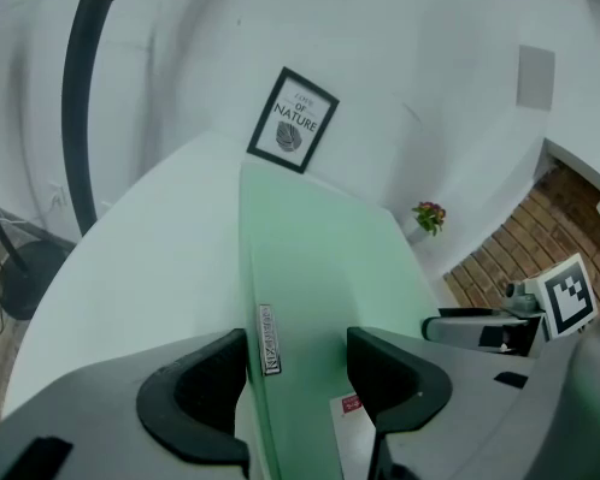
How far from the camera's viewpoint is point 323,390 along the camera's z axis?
79 mm

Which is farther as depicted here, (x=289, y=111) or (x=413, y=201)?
(x=413, y=201)

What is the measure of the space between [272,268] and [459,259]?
901 mm

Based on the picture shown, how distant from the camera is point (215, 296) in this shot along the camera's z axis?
0.150 meters

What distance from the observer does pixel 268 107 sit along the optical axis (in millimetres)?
337

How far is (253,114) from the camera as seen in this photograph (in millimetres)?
373

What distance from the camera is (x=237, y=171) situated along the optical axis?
0.309 metres

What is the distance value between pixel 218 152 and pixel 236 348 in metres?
0.357

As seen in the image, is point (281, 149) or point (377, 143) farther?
point (377, 143)

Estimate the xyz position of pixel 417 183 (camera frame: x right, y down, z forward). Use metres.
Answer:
(0.411, -0.198, 0.565)

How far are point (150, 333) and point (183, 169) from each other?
22.7 cm

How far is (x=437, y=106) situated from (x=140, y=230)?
71.5 cm

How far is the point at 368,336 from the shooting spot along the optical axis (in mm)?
79

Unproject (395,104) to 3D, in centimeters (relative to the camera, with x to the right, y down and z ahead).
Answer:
(25.4, -35.8, 38.6)

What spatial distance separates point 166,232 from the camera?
158 mm

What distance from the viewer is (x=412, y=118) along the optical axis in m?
0.413

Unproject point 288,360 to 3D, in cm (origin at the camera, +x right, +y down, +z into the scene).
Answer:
(-0.5, 6.1, 8.2)

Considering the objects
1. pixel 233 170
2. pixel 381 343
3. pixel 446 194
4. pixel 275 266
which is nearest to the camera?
pixel 381 343

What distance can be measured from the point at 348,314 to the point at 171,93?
539 millimetres

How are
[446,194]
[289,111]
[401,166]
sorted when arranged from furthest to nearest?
[446,194] > [401,166] > [289,111]

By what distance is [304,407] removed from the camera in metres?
0.070

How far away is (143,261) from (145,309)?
0.144 ft

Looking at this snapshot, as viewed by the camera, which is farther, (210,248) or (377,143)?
(377,143)
